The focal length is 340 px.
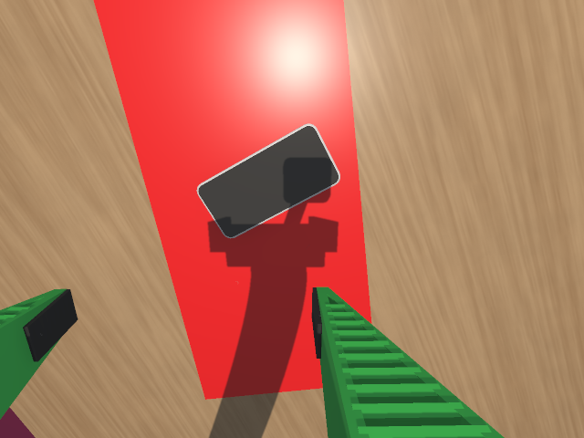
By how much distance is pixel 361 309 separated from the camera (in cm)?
41.0

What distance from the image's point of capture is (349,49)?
12.81 inches

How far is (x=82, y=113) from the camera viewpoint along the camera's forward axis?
35.0 centimetres

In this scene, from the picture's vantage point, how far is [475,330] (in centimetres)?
41.6

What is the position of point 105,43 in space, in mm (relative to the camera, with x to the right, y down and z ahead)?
(-182, -172, 329)

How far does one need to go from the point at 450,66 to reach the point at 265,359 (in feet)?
1.295

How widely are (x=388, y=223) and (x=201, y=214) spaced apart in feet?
0.690

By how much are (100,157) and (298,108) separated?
0.718 ft

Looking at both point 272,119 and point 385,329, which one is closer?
point 272,119

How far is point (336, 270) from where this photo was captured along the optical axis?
39.5 centimetres

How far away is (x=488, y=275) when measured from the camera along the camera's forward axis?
393 mm

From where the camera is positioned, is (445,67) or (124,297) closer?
(445,67)

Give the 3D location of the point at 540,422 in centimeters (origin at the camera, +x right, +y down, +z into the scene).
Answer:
(33.8, 27.7, 45.7)

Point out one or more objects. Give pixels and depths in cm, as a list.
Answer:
- phone (269, 182): 35.7 cm

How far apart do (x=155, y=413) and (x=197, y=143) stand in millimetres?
380

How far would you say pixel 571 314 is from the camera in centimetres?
40.6

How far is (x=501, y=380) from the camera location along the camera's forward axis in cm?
43.8

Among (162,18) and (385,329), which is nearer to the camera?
(162,18)
